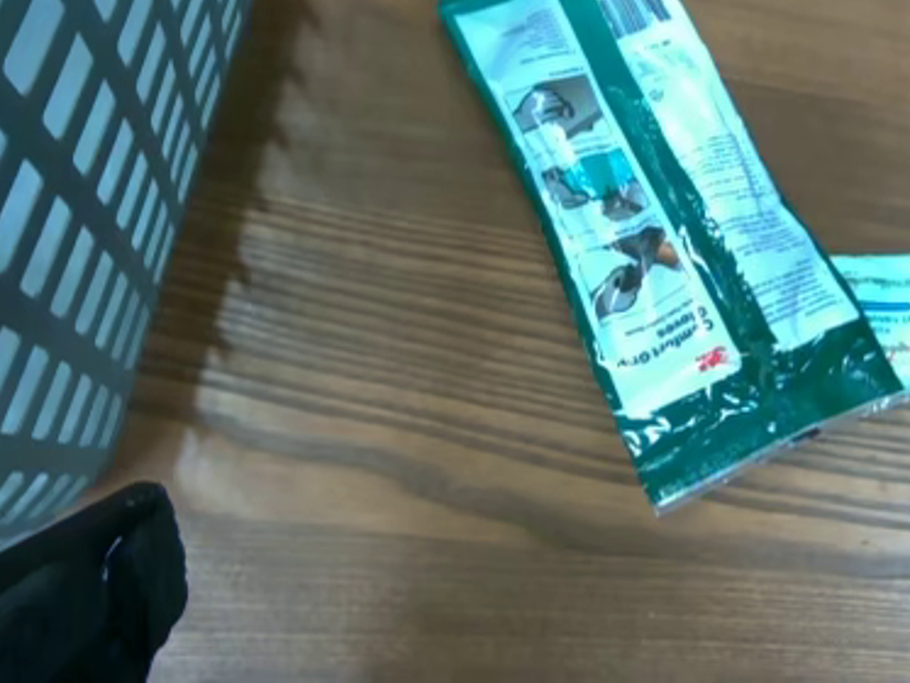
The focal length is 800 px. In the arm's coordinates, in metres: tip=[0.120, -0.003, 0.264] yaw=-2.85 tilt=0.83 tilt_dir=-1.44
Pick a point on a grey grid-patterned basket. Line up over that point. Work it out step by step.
Grey grid-patterned basket: pixel (13, 120)
Spot straight below the gripper: (454, 537)
Gap right in the image ≈ -0.122 m
Gap up in the image ≈ 0.094 m
Image right, in the arm's axes = (cos(yaw), sin(yaw)) = (cos(-2.85), sin(-2.85)) = (-0.958, -0.287)
Image up, in the arm's axes = (-sin(yaw), cos(yaw)) = (0.287, -0.958)
Move = gap right * image right + gap up * image up = -0.122 * (-0.958, -0.287) + 0.094 * (0.287, -0.958) = (0.144, -0.055) m
Goal = tip + move = (0.120, -0.003) + (0.144, -0.055) = (0.264, -0.058) m
Length of the move = sqrt(0.144^2 + (-0.055)^2) = 0.154 m
Already lined up (within 0.02 m)? 0.154 >= 0.02, so no
